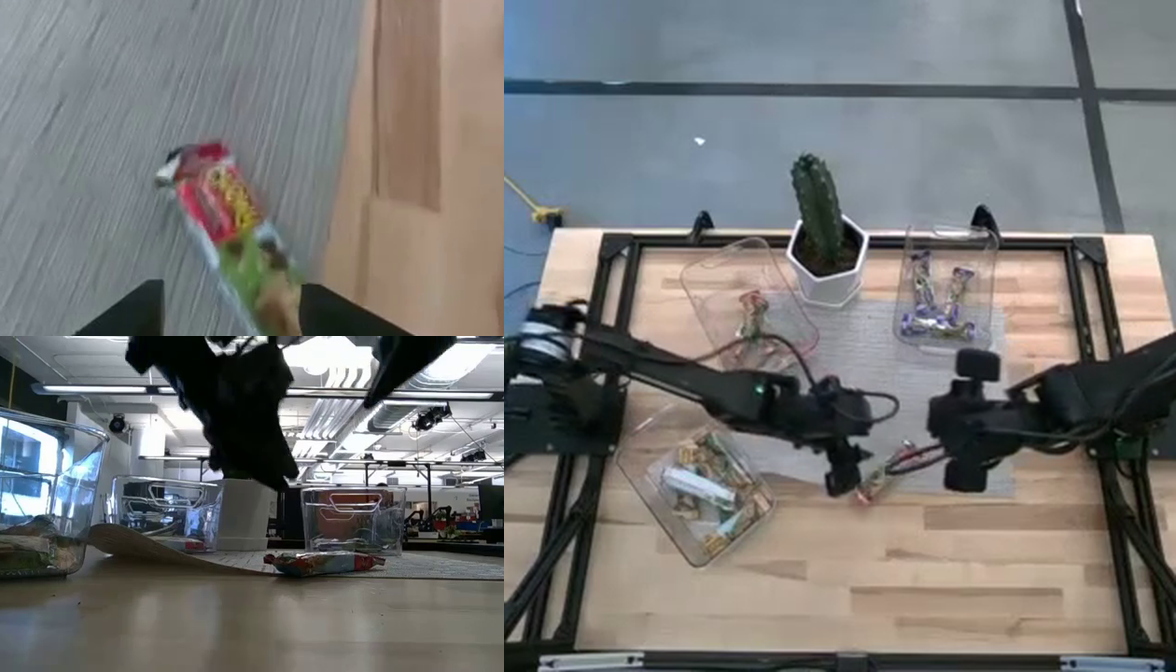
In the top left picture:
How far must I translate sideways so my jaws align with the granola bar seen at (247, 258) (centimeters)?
Roughly 1.0 cm to the right for the granola bar seen at (247, 258).
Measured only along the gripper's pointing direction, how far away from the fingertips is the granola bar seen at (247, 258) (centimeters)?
8.4 cm or so.
